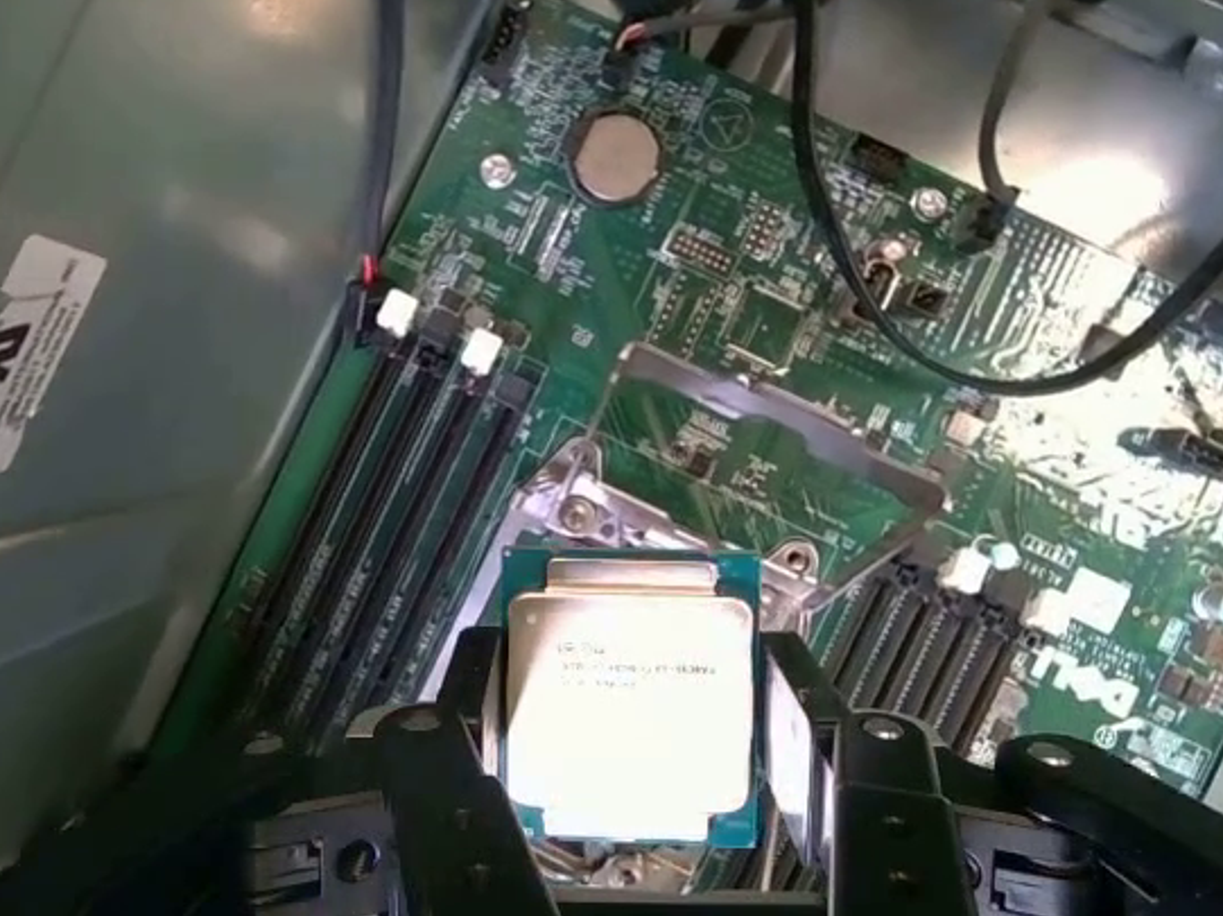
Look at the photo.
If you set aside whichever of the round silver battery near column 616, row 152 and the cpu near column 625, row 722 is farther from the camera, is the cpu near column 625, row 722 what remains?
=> Yes
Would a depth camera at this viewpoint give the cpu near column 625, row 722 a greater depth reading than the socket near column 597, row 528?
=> No
